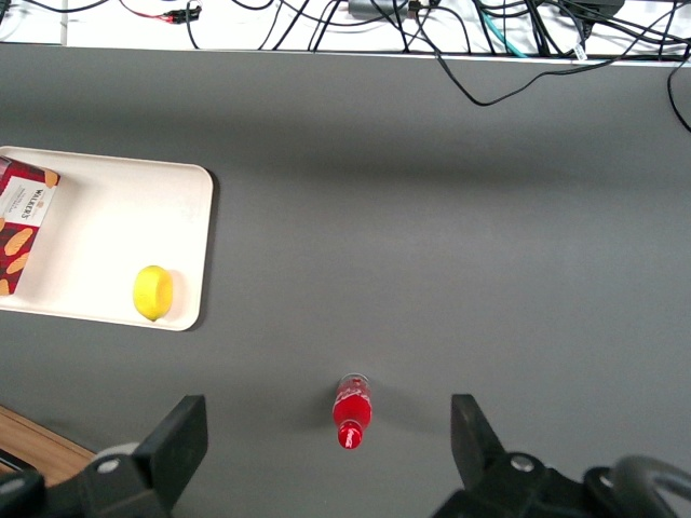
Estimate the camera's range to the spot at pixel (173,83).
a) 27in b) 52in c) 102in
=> a
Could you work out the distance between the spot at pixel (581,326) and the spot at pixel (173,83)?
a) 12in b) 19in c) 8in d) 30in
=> d
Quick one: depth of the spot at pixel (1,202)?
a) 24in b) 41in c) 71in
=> a
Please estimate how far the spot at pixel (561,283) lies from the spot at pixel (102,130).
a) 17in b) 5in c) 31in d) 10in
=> c
